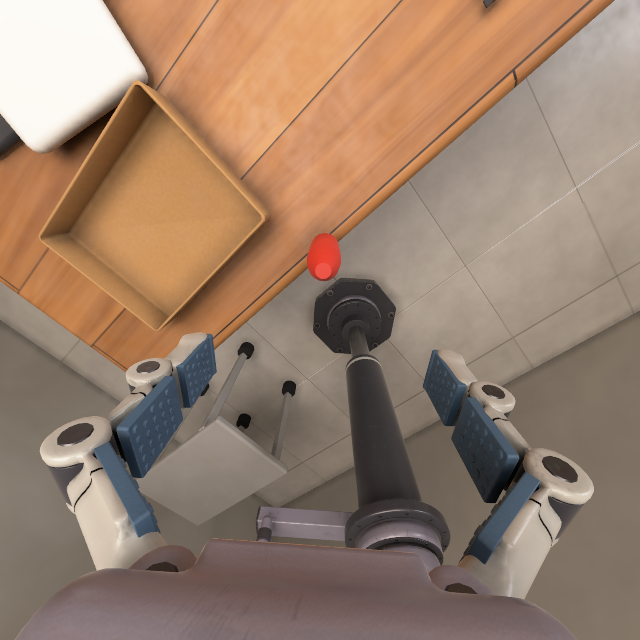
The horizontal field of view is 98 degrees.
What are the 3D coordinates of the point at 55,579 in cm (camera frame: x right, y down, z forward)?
(-94.7, 92.9, 98.3)

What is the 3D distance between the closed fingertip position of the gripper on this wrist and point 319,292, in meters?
1.089

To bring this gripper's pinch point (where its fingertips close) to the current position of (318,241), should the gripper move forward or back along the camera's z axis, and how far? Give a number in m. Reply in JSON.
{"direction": "forward", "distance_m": 0.216}

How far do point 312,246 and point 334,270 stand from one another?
0.058 meters

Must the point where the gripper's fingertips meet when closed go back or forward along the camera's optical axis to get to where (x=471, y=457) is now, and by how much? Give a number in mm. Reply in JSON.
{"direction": "back", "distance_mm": 43}

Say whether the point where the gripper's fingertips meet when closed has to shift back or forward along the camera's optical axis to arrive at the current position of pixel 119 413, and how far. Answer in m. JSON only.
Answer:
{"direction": "back", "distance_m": 0.053}

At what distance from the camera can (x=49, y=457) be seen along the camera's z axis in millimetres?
69

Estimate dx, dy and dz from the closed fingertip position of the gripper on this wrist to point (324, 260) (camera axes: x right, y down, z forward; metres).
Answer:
(0.004, -0.085, 0.162)

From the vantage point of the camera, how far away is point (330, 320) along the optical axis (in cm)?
115.3

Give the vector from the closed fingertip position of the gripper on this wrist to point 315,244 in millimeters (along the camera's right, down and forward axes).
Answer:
(-6, -115, 206)

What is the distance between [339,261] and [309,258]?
36 mm

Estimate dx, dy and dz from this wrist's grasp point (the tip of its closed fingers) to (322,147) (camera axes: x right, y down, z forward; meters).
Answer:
(0.003, -0.254, 0.233)

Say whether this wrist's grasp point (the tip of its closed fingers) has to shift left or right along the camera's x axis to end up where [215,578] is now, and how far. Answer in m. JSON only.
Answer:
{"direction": "left", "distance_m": 0.016}

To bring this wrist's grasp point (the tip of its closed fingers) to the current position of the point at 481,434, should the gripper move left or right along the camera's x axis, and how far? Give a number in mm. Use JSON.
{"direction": "right", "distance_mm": 53}

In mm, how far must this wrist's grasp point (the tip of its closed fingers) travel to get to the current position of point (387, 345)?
1232

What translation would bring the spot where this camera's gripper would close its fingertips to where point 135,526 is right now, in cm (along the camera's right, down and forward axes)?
(-4.0, 2.4, -8.1)

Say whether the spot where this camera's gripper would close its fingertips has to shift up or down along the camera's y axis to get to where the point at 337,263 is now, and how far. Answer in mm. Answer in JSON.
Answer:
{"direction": "up", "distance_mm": 85}

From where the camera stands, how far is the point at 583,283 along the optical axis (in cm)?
116.8

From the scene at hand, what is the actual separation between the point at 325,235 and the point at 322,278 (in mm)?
118

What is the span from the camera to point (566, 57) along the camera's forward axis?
866mm
